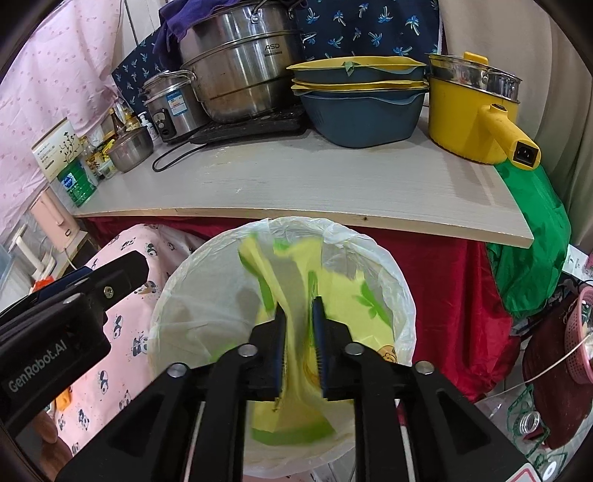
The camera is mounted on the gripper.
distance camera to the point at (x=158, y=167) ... 50.4 cm
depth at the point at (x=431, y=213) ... 21.0 cm
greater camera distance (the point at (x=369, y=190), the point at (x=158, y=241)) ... The point at (x=158, y=241)
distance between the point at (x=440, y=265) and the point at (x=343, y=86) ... 32.4 cm
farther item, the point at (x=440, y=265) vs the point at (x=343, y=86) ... The point at (x=440, y=265)
